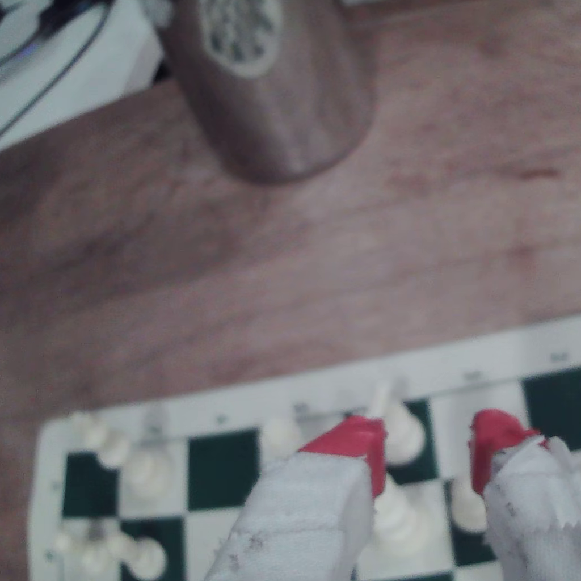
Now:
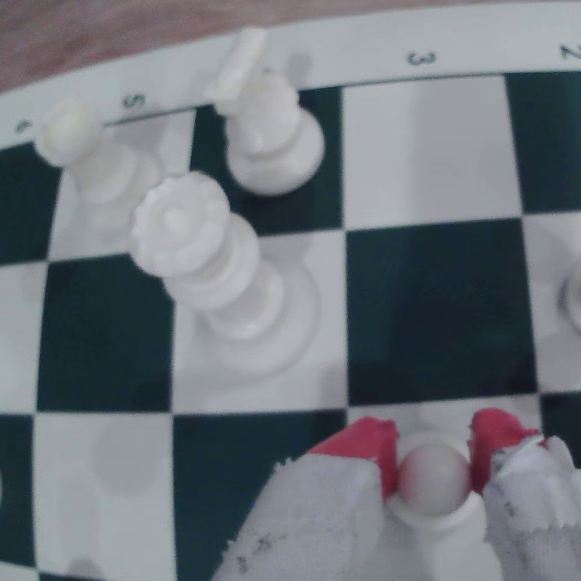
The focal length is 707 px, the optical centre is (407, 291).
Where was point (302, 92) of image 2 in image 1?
[405, 402]
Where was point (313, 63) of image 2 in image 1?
[409, 383]
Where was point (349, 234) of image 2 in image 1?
[444, 481]
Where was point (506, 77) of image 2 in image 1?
[520, 381]
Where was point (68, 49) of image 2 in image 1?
[241, 367]
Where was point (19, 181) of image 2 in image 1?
[228, 456]
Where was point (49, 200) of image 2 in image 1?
[255, 469]
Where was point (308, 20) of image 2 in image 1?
[402, 352]
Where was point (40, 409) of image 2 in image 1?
out of view
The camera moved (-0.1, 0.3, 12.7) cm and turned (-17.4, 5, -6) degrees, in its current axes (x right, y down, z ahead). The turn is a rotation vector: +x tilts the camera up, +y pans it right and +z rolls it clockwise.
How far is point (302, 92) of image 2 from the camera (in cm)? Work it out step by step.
In image 1: (405, 402)
Lens distortion: too large to triangulate
Estimated depth ≈ 15.7 cm
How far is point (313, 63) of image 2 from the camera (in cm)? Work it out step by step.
In image 1: (409, 383)
Lens distortion: too large to triangulate
Estimated depth ≈ 16.0 cm
